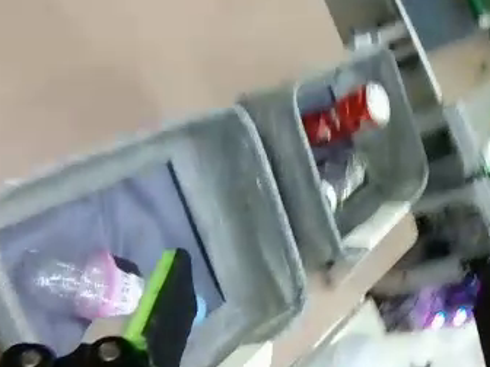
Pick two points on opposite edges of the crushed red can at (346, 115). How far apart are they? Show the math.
Actual size ≈ 5.1 cm
Opposite edges: (341, 98), (353, 134)
Apparent size = √((353 − 341)² + (134 − 98)²) = 38 px
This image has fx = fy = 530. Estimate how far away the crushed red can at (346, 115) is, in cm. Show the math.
Distance = focal length × actual size ÷ apparent size = 530 × 5.1 ÷ 38 = 71.1 cm
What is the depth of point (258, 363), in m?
0.452
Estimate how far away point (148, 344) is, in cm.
11.3
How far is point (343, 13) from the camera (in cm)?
284.2
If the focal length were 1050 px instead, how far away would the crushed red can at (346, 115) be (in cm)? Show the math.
Distance = focal length × actual size ÷ apparent size = 1050 × 5.1 ÷ 38 = 140.9 cm
